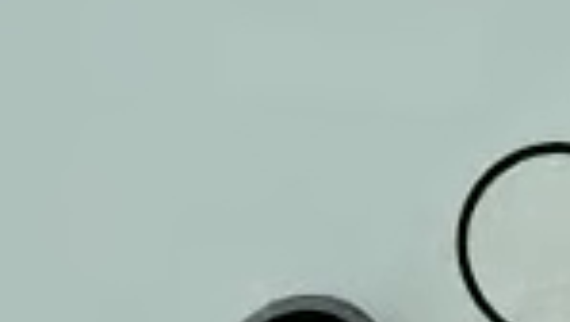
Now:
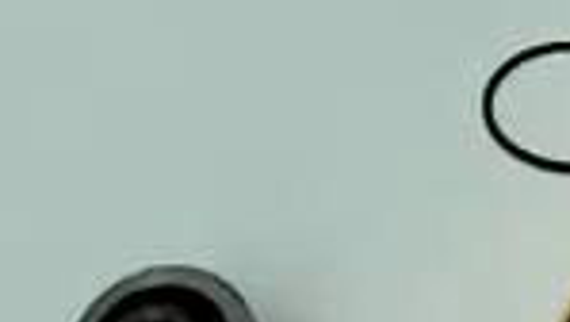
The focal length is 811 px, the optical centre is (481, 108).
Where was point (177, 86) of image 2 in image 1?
[313, 137]
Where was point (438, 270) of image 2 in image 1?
[540, 305]
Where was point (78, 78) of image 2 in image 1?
[220, 125]
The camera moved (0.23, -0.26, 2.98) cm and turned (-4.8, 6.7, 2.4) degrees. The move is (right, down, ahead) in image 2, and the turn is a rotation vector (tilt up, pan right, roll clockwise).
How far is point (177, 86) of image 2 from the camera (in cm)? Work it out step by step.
Match in image 1: (313, 137)
Lens distortion: too large to triangulate
Depth: about 21.8 cm
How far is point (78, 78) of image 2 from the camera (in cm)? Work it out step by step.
Match in image 1: (220, 125)
Lens distortion: too large to triangulate
Depth: about 22.4 cm
